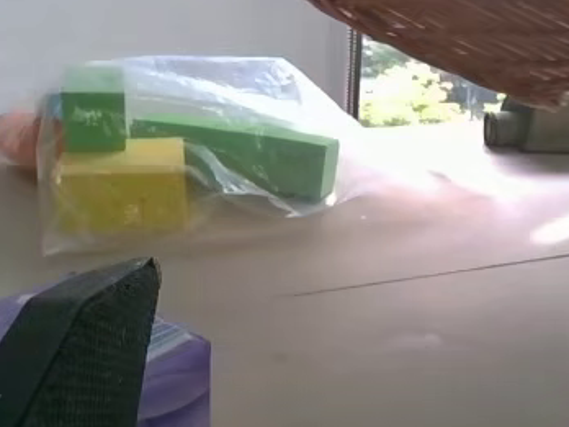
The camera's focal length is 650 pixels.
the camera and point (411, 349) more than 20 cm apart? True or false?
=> True
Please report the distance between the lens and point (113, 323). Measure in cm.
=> Around 8.5 cm
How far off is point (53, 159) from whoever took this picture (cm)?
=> Around 36.8 cm
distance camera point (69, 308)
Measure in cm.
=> Around 7.6 cm
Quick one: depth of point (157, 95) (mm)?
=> Around 403 mm
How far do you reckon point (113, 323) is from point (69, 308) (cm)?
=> Around 0.9 cm
